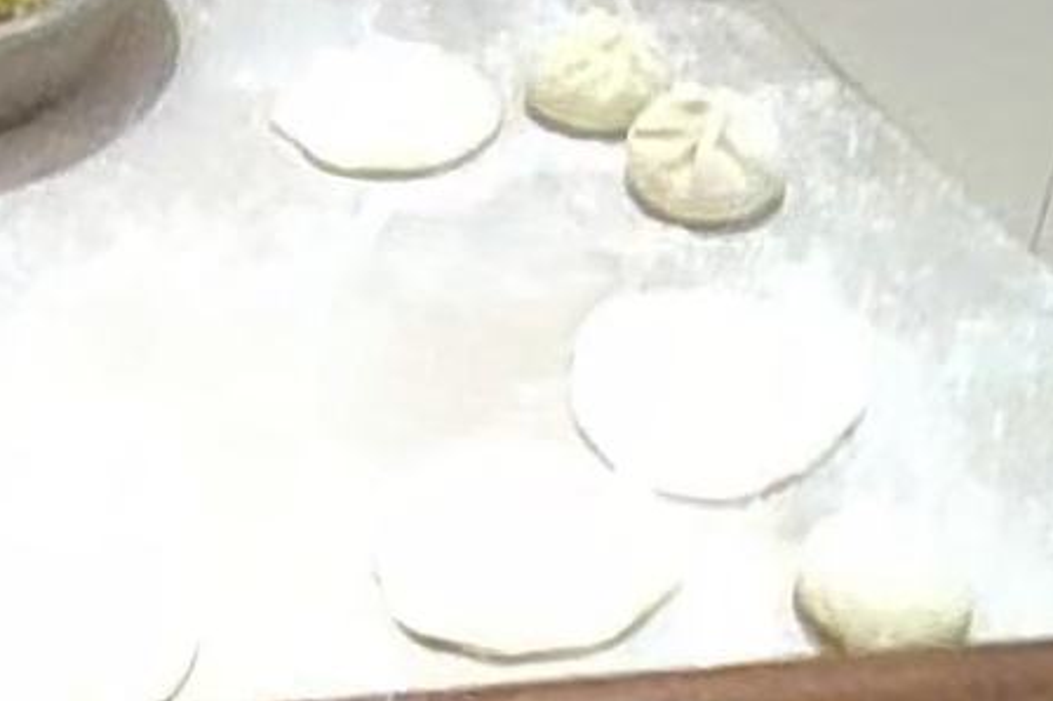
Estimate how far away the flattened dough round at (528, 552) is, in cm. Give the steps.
Endpoints: (373, 556), (681, 558)
Actual size ≈ 10.6 cm
Apparent size = √((681 - 373)² + (558 - 556)²) = 308 px
Focal length ≈ 1770 px
Depth = focal length × actual size / apparent size = 1770 × 10.6 / 308 = 60.9 cm
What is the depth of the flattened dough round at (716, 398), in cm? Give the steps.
Endpoints: (567, 396), (868, 396)
Actual size ≈ 11.4 cm
Apparent size = 868 - 567 = 301 px
Depth = focal length × actual size / apparent size = 1770 × 11.4 / 301 = 67.0 cm
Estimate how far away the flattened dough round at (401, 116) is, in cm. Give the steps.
Endpoints: (270, 109), (504, 109)
Actual size ≈ 11.2 cm
Apparent size = 504 - 270 = 234 px
Depth = focal length × actual size / apparent size = 1770 × 11.2 / 234 = 84.7 cm
